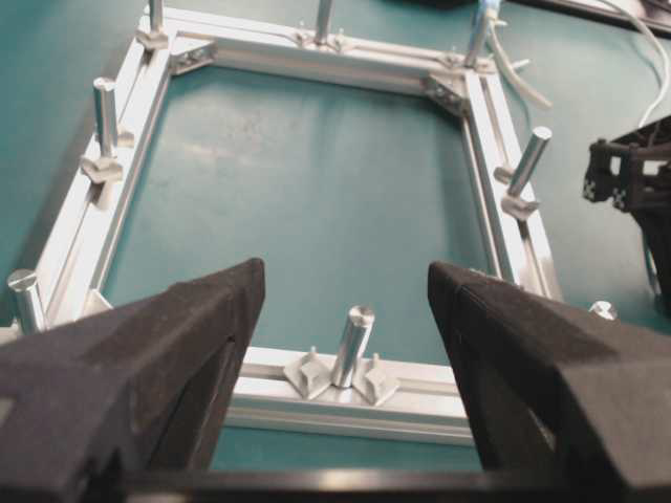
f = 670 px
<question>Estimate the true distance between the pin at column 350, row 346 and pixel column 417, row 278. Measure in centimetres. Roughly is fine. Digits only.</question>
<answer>14</answer>
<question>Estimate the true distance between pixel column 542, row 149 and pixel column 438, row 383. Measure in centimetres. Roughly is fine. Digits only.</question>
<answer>18</answer>
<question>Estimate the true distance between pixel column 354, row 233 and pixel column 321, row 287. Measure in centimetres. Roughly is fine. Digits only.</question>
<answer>6</answer>
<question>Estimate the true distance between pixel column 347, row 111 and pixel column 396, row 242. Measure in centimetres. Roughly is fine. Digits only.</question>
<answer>15</answer>
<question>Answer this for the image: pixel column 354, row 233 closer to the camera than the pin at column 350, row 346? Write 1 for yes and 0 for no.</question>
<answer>0</answer>
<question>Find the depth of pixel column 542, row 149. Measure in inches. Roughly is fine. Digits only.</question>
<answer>17</answer>
